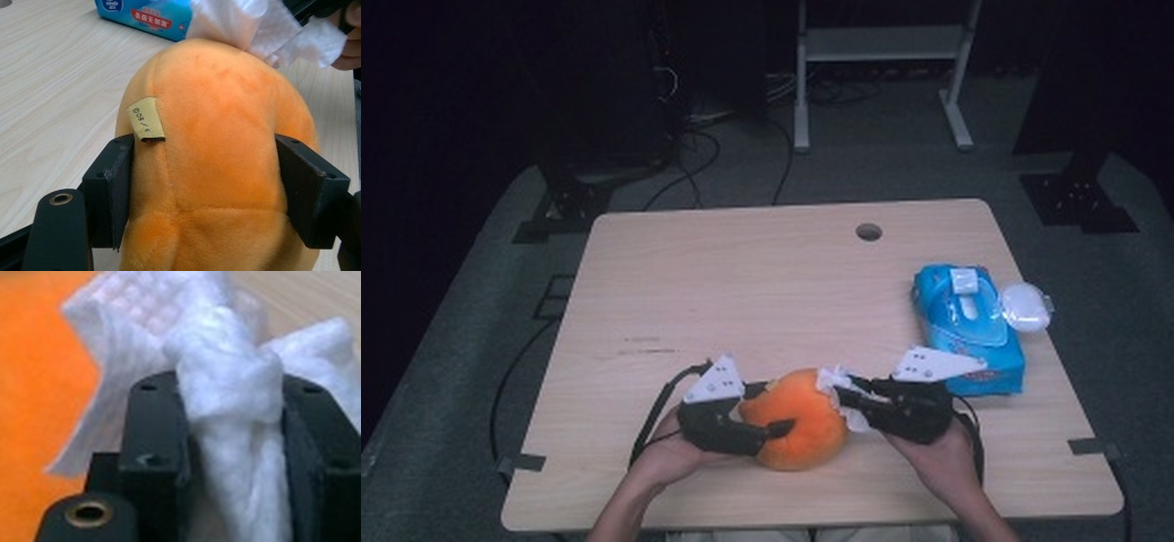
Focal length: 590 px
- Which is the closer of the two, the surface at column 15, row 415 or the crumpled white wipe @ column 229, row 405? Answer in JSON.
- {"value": "crumpled white wipe @ column 229, row 405"}
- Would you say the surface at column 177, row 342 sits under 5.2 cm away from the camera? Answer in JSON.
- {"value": false}
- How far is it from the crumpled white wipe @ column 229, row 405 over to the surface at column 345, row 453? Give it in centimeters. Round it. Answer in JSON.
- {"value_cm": 2}
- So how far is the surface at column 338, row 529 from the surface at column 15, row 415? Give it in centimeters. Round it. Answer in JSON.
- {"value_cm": 8}
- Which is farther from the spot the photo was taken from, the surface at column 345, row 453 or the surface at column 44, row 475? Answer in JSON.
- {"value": "surface at column 44, row 475"}
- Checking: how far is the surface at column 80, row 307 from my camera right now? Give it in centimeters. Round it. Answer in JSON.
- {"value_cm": 12}
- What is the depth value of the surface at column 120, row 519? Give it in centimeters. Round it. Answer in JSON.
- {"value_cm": 7}
